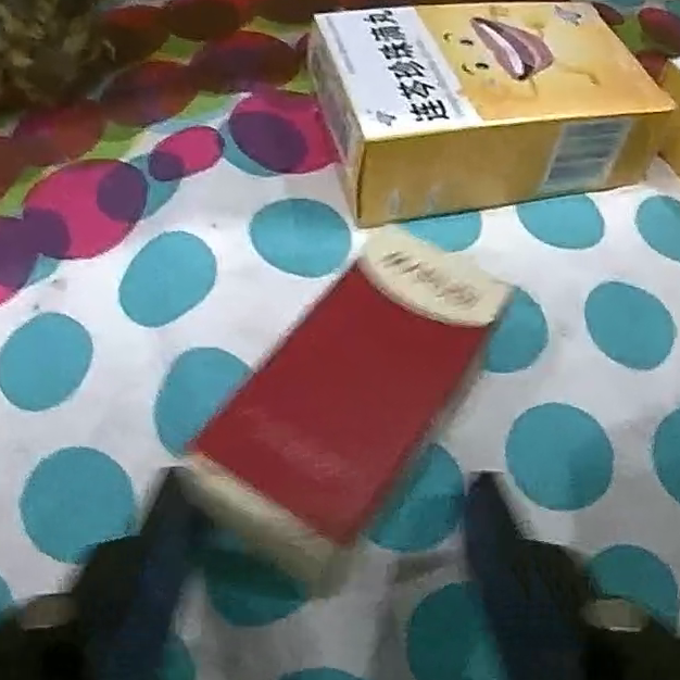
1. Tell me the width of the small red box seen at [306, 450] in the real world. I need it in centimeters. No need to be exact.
3
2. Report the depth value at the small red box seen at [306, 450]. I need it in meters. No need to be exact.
0.10
